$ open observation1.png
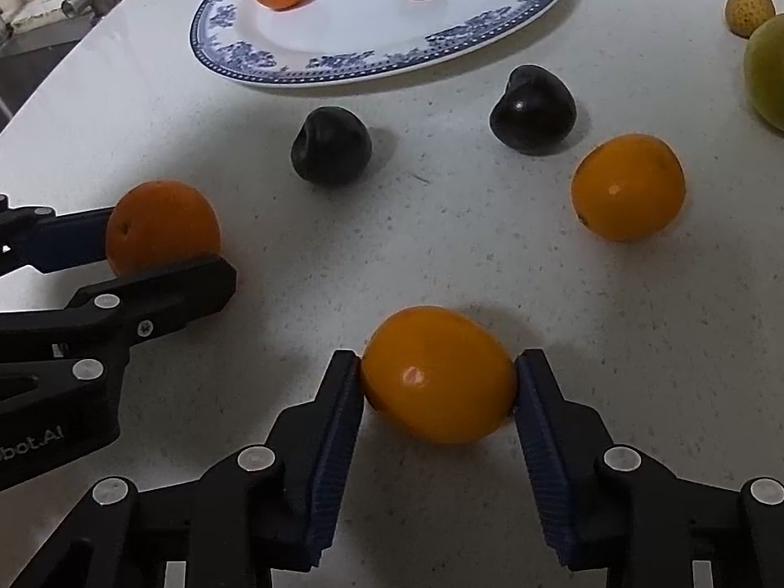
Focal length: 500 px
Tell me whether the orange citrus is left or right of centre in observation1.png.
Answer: Right
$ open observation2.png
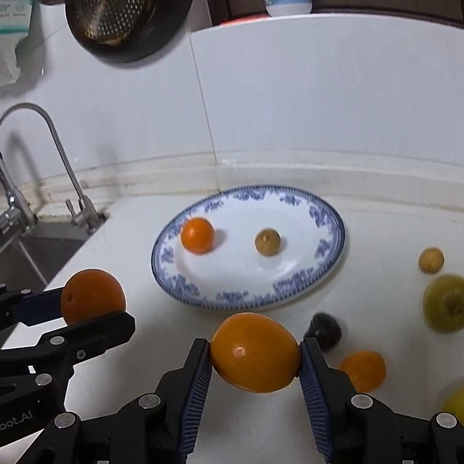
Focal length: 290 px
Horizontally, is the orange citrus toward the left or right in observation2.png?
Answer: Right
